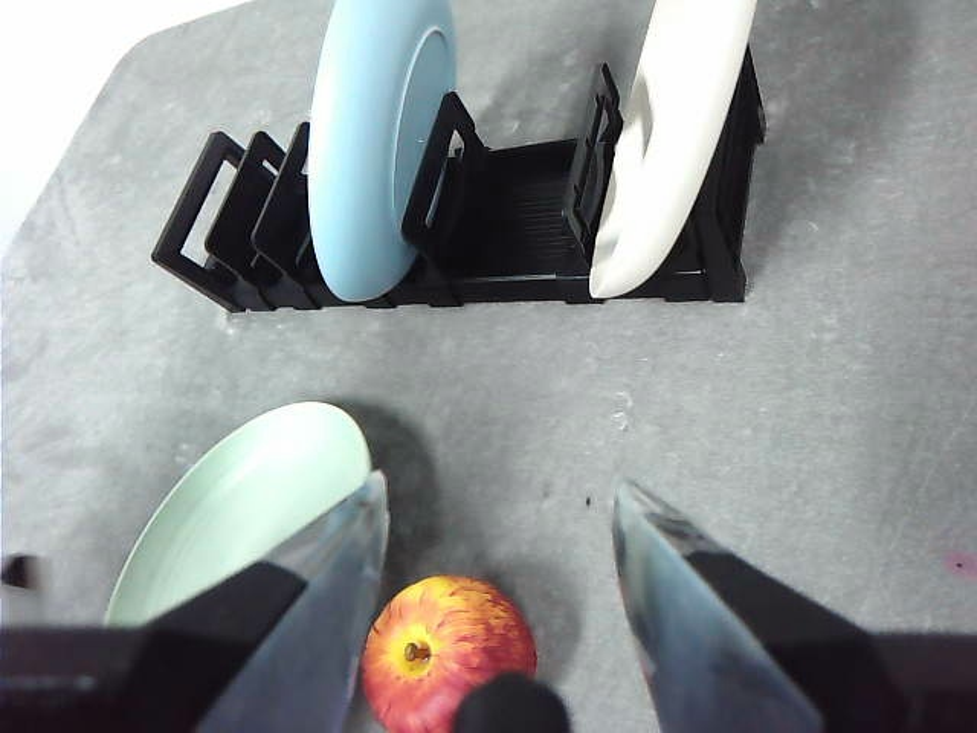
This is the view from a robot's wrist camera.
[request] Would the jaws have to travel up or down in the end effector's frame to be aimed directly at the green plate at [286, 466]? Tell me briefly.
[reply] Shift down.
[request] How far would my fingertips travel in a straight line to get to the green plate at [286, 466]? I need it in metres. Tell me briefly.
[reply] roughly 0.350 m
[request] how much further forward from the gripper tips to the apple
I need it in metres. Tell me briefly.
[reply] 0.112 m from the fingertips.
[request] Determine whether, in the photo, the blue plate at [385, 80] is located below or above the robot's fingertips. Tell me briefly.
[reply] In the photo, the blue plate at [385, 80] is above the robot's fingertips.
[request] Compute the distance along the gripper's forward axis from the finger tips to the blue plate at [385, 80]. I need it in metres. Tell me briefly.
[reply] That'd be 0.228 m.
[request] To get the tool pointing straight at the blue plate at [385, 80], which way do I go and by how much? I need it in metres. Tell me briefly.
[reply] The offset is 0.052 m left and 0.079 m up.
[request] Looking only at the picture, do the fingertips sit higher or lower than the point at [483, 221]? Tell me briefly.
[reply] The fingertips are lower in the picture.
